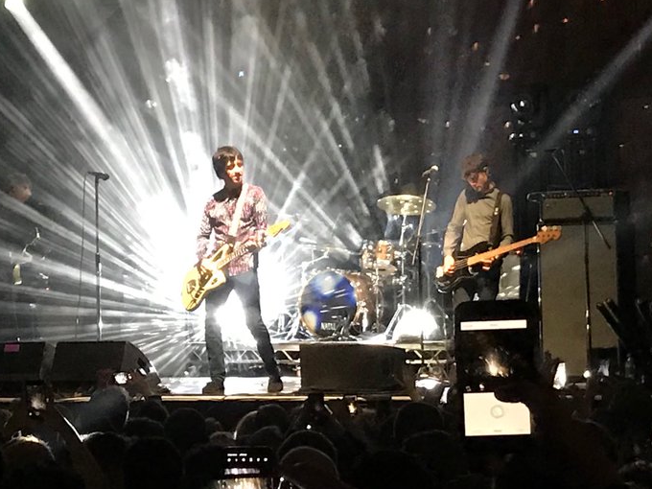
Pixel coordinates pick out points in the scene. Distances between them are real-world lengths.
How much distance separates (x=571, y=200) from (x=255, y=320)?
14.1 feet

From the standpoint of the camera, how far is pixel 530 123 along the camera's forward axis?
14.9 m

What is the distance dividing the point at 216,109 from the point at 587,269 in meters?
7.32

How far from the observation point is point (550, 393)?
6.98 ft

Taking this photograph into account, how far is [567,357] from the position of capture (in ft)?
39.3

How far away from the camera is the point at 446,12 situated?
16.9 meters

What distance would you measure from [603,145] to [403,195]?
9.43 feet

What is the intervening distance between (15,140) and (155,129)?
202 centimetres

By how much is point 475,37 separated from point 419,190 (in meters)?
2.29

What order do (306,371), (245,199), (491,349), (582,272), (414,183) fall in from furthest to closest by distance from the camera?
(414,183) > (582,272) > (245,199) > (306,371) > (491,349)

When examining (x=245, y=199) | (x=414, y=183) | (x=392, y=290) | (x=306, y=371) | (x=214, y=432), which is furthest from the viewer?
(x=414, y=183)

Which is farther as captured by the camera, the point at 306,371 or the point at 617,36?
the point at 617,36

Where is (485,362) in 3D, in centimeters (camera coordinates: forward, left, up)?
(297, -39, -29)

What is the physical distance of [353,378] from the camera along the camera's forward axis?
742cm

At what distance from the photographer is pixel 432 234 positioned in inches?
569

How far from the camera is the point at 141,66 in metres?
17.1

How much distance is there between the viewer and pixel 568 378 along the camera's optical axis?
10954mm

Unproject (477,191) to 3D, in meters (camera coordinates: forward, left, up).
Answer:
(10.63, -1.34, 0.47)

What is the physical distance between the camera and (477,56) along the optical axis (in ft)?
55.3

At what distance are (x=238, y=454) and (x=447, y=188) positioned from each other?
47.9ft

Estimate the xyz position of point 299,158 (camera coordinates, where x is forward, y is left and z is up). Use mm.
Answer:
(17596, 392, 1272)

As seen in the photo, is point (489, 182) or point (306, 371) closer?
point (306, 371)

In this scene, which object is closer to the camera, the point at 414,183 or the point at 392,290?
the point at 392,290
